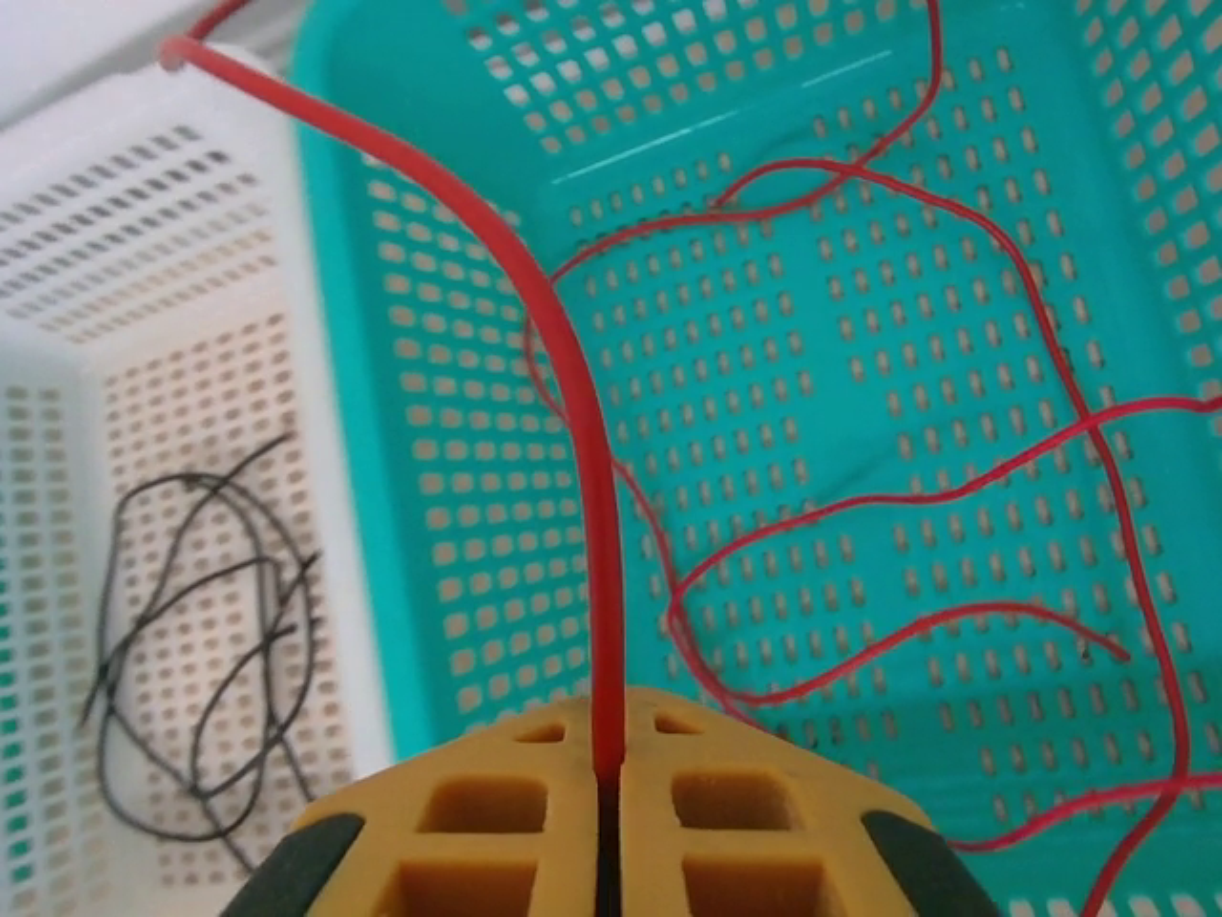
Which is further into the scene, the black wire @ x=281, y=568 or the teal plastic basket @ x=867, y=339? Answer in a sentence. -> Looking at the black wire @ x=281, y=568 and the teal plastic basket @ x=867, y=339, the one further back is the black wire.
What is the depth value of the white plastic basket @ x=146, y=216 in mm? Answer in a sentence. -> From the lens, the white plastic basket @ x=146, y=216 is about 304 mm away.
